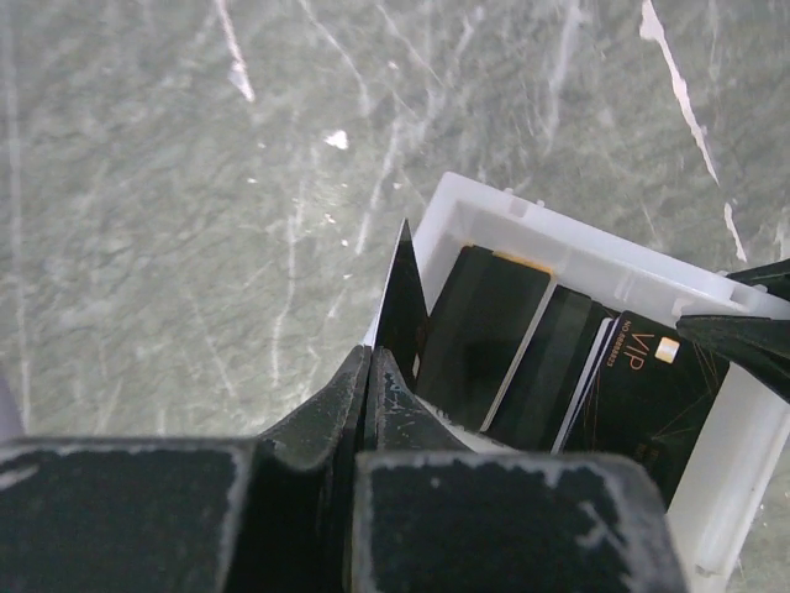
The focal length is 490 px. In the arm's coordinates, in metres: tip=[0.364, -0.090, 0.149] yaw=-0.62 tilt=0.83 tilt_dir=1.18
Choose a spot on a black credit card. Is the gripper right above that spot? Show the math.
Black credit card: at (491, 303)
Spot straight below the gripper: (448, 323)
Gap right in the image ~ 0.022 m
Gap up in the image ~ 0.011 m
Image right, in the arm's axes = (cos(yaw), sin(yaw)) = (cos(-0.62), sin(-0.62)) = (0.814, -0.581)
Image up, in the arm's axes = (-sin(yaw), cos(yaw)) = (0.581, 0.814)
Move = gap right * image right + gap up * image up = 0.022 * (0.814, -0.581) + 0.011 * (0.581, 0.814) = (0.024, -0.004) m
Goal = tip + move = (0.364, -0.090) + (0.024, -0.004) = (0.388, -0.094) m
Distance to move = sqrt(0.024**2 + (-0.004)**2) = 0.024 m
Lined up (within 0.02 m)? 0.024 >= 0.02, so no
